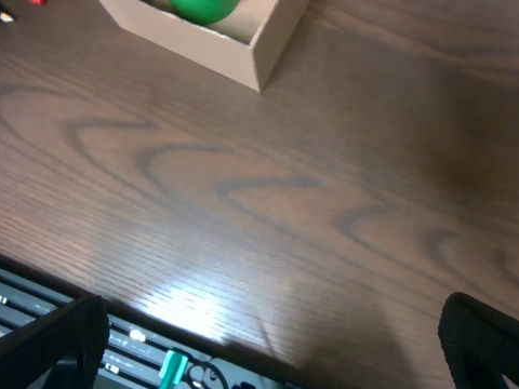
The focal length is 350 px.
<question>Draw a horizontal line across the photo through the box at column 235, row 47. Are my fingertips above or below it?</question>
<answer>below</answer>
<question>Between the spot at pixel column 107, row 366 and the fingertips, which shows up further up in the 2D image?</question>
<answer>the fingertips</answer>
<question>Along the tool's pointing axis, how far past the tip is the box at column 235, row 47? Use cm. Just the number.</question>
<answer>27.0</answer>
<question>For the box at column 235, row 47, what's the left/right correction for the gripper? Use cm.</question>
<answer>3.5 to the left</answer>
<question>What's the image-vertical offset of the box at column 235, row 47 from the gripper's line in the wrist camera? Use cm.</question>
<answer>6.0 up</answer>
